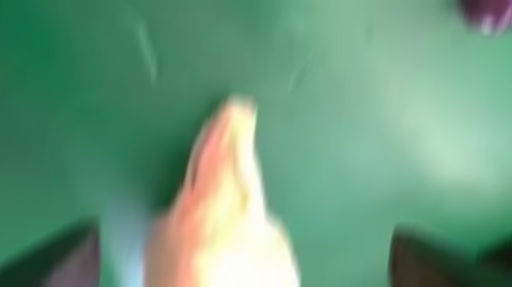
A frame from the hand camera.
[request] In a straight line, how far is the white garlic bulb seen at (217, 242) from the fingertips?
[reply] ~0.015 m
